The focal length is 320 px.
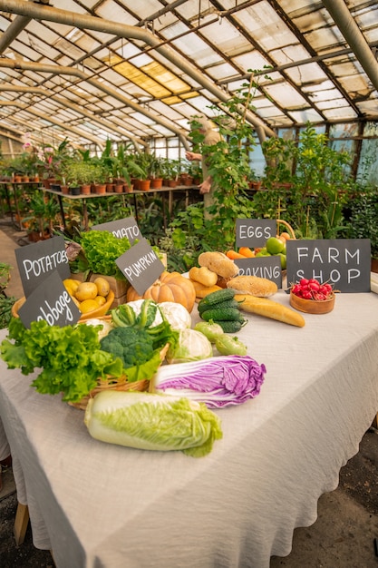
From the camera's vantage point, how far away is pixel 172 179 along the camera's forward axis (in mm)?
5812

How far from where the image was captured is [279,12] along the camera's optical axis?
4.55m

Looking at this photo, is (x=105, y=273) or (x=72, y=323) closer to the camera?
(x=72, y=323)

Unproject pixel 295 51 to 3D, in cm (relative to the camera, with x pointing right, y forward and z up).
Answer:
(175, 526, 384)

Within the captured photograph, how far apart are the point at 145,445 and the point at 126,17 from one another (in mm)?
7374

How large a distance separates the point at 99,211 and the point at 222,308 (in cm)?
520

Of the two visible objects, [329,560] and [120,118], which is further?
[120,118]

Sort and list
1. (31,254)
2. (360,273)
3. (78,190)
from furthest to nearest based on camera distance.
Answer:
1. (78,190)
2. (360,273)
3. (31,254)

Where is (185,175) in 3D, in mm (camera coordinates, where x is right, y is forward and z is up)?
(-70, 6145, 2093)

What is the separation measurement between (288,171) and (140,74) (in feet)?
16.8

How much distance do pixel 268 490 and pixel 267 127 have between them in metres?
8.76

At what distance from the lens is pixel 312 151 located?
3814 millimetres

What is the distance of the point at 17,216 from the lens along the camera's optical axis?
26.8 ft

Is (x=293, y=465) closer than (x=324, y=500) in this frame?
Yes

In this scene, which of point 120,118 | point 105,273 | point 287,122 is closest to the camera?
point 105,273

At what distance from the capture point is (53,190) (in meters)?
5.02

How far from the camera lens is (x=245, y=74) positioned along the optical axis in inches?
248

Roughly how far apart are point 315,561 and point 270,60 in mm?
6800

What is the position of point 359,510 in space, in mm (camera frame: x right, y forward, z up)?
(792, 1478, -1051)

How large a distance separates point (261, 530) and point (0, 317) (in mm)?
2128

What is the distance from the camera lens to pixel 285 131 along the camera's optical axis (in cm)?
794

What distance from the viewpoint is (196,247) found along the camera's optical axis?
4.36 metres

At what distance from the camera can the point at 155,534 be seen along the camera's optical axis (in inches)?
26.4
